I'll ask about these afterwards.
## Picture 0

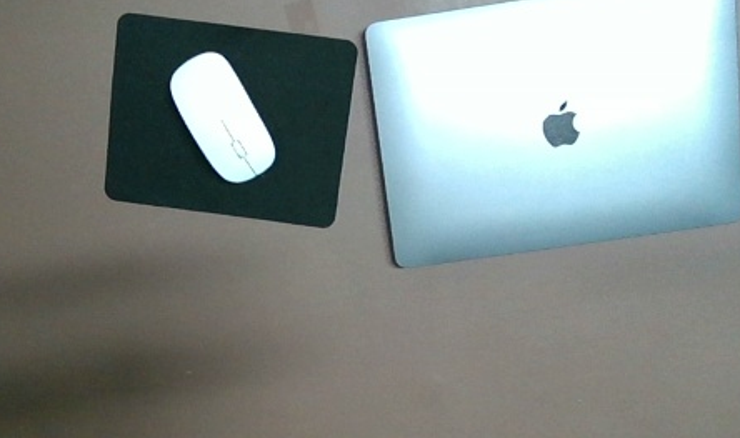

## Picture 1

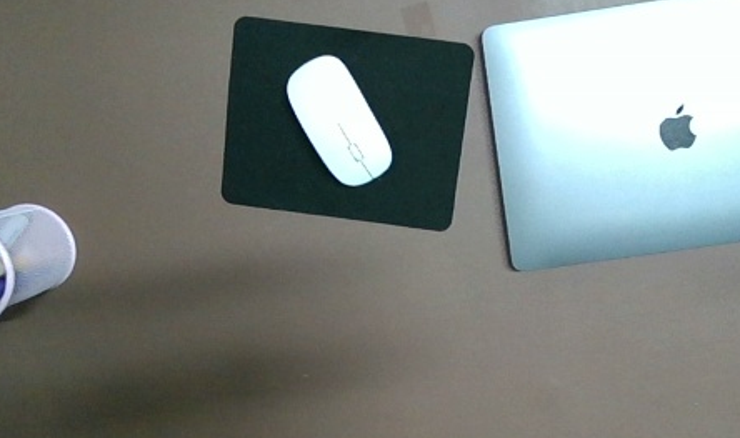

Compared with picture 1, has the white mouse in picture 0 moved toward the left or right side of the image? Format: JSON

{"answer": "left"}

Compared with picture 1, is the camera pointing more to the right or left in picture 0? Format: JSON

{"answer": "right"}

